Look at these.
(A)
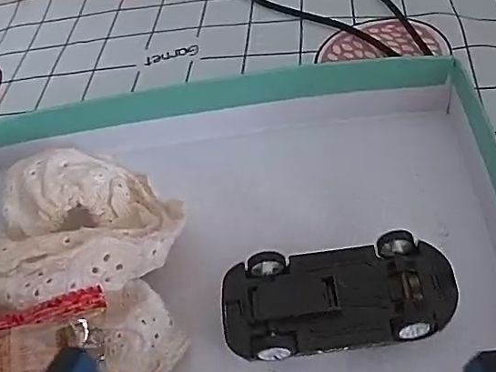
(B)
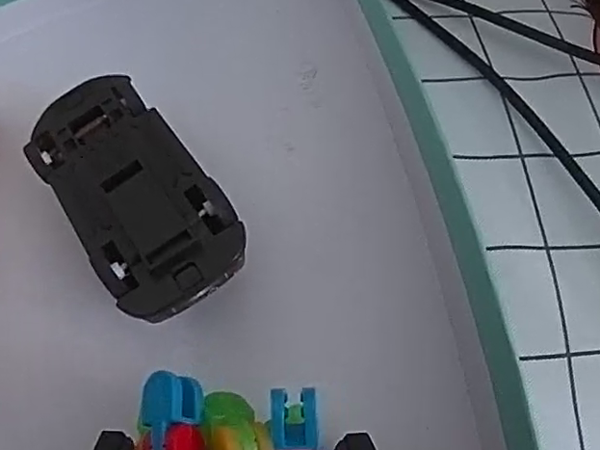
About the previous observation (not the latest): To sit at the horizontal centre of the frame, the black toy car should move left.
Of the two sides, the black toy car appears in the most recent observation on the left.
